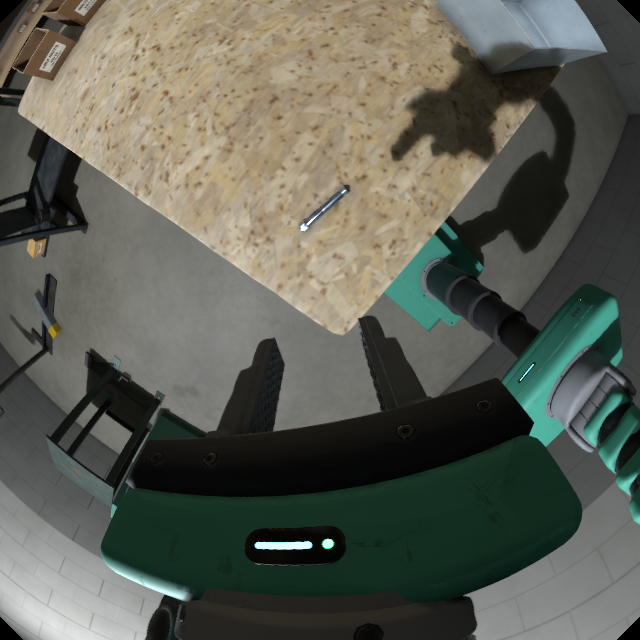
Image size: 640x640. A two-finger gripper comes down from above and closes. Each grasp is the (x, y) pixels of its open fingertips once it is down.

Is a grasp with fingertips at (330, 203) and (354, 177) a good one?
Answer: No

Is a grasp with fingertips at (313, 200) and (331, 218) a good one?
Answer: Yes

